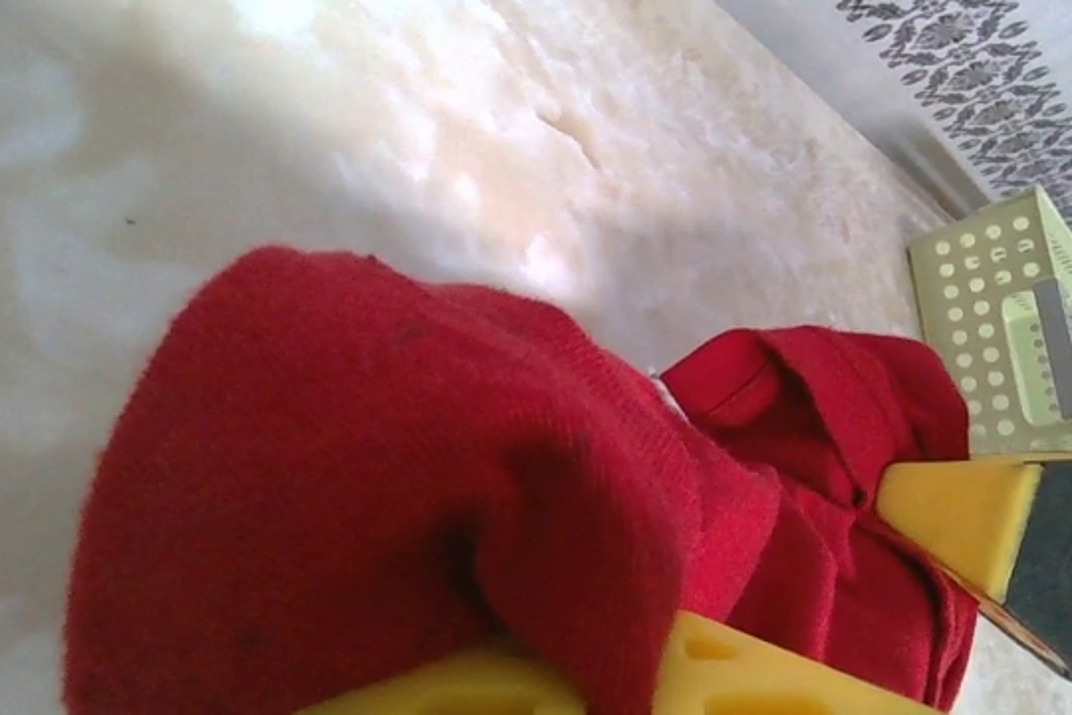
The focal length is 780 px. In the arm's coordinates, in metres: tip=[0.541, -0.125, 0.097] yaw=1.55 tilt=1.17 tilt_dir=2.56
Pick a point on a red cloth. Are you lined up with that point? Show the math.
Red cloth: at (390, 475)
Where the gripper would land if lowered vertically: (274, 668)
Error right in the picture ≈ -0.037 m, ignoring height (the point only appears right of the landing spot because of the viewpoint)
Error up in the picture ≈ 0.012 m
Picture right, in the arm's axes = (cos(yaw), sin(yaw)) = (cos(1.55), sin(1.55)) = (0.021, 1.000)
Picture up, in the arm's axes = (-sin(yaw), cos(yaw)) = (-1.000, 0.021)
Move = error right × picture right + error up × picture up = -0.037 × (0.021, 1.000) + 0.012 × (-1.000, 0.021) = (-0.013, -0.037) m
Target = tip + move = (0.541, -0.125) + (-0.013, -0.037) = (0.528, -0.162) m
Distance to move = √((-0.013)² + (-0.037)²) = 0.039 m
Lined up (within 0.02 m)? 0.039 ≥ 0.02, so no
